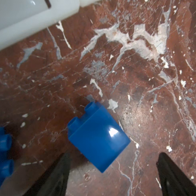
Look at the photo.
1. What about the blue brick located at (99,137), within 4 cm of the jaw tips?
Yes.
